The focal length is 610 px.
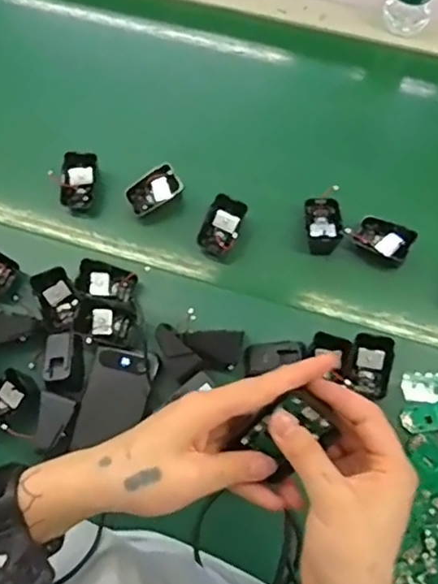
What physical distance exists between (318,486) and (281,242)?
1.440 feet

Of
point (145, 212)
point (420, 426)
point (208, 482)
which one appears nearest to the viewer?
point (208, 482)

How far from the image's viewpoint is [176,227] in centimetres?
77.5

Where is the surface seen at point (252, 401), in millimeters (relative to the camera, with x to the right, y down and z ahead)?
(20, 64, 364)

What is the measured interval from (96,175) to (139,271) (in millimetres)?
151

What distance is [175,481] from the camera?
1.166 feet

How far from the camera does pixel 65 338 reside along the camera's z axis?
2.268 ft

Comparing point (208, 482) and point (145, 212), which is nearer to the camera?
point (208, 482)

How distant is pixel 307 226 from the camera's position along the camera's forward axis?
2.411ft

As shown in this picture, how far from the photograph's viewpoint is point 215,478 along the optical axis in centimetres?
36.8

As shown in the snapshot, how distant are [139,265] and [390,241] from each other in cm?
30.1

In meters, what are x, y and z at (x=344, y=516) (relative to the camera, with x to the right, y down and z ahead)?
(0.070, 0.126, 0.349)

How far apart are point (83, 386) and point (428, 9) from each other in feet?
2.218

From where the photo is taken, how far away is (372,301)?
0.725 m

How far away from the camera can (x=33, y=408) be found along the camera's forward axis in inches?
26.46

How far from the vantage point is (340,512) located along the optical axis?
350 mm

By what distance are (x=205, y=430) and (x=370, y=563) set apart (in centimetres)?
11.6

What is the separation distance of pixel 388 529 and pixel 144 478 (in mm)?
140

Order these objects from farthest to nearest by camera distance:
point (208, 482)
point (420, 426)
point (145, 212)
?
point (145, 212) → point (420, 426) → point (208, 482)

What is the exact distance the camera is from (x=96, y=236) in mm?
767

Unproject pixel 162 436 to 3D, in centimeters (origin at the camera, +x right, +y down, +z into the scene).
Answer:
(-3.4, 8.5, 36.3)
